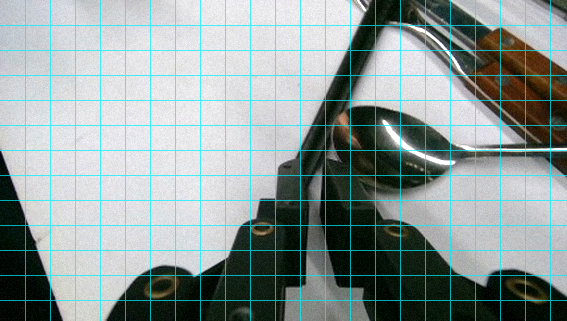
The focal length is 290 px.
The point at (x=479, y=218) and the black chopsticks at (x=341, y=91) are 0.076m apart.
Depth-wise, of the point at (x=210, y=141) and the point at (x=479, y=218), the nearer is the point at (x=479, y=218).
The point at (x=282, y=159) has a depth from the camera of 0.125m.
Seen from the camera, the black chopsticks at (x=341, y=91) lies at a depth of 0.134m.
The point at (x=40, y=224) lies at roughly 0.120m from the camera.
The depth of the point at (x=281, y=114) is 0.134m.
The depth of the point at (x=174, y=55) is 0.153m.
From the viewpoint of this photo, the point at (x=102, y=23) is 0.166m away.
